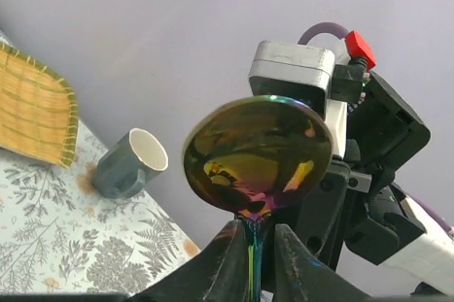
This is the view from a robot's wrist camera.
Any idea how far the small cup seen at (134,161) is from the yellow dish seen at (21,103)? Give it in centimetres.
About 20.4 centimetres.
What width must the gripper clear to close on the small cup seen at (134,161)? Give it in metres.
About 0.080 metres.
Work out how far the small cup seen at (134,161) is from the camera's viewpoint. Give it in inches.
About 22.9 inches.
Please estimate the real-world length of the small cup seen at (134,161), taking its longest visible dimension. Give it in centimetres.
About 12.8 centimetres.
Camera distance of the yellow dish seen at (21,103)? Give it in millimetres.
About 591 millimetres.
